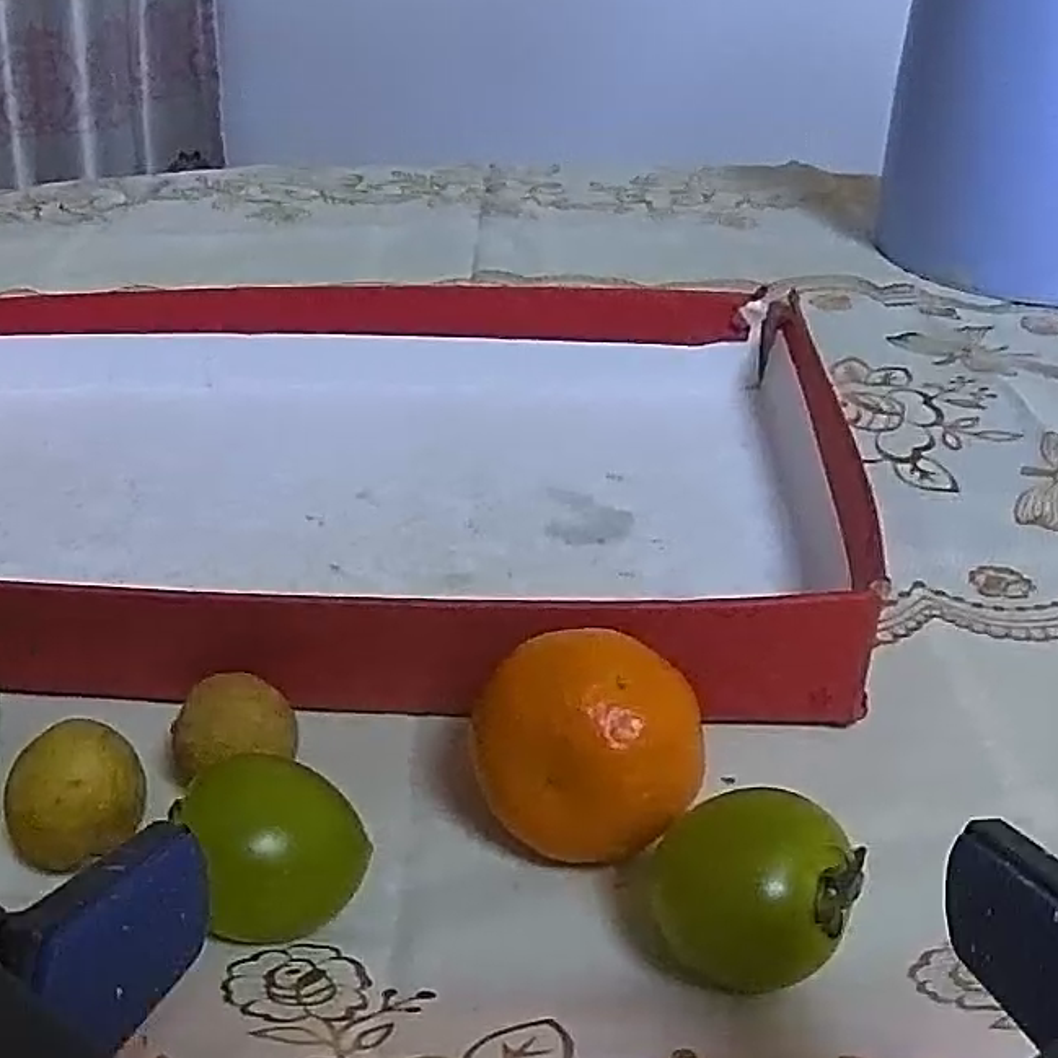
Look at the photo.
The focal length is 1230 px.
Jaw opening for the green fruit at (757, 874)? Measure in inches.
The green fruit at (757, 874): about 1.4 in.

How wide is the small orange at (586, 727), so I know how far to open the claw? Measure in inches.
Roughly 1.7 in.

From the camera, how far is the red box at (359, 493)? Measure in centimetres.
Somewhere near 35.2 cm.

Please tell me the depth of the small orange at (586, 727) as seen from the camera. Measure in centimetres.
Maybe 21.3 cm.

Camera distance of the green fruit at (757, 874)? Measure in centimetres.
It's 18.9 cm away.

